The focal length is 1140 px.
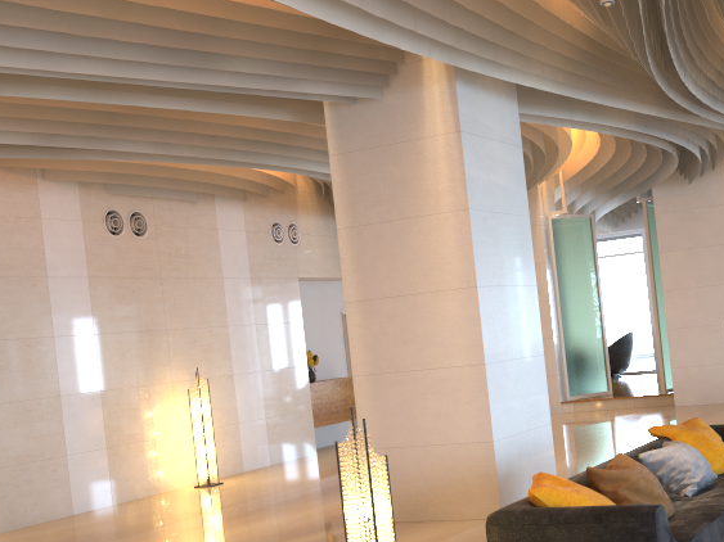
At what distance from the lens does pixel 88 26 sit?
7723 mm

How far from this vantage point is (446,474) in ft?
30.2

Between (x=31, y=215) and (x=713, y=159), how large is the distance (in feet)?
33.0

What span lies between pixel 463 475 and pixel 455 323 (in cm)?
124

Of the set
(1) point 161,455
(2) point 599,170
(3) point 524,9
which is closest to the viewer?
(3) point 524,9

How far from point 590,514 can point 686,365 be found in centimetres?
1303

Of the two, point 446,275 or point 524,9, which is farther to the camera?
point 446,275

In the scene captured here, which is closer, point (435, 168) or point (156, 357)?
point (435, 168)

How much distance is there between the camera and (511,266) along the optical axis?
971cm

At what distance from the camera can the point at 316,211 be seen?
17.6 meters

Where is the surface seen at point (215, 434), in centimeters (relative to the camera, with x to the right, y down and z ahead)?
(-187, 212, 1492)

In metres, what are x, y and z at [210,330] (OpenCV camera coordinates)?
(-1.95, 0.79, 15.11)

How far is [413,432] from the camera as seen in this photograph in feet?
30.8

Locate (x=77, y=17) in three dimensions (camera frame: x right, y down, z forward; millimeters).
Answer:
(-1794, -1612, 7685)

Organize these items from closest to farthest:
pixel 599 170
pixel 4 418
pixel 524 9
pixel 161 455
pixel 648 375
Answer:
pixel 524 9 < pixel 4 418 < pixel 161 455 < pixel 599 170 < pixel 648 375

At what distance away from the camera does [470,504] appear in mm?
9110

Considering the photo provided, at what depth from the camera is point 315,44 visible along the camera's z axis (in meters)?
8.81

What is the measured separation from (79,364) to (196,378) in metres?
1.63

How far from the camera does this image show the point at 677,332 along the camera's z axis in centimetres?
1779

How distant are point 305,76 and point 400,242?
1532mm

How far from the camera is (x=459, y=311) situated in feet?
30.1

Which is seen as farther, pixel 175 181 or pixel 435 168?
pixel 175 181

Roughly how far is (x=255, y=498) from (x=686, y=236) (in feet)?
29.1
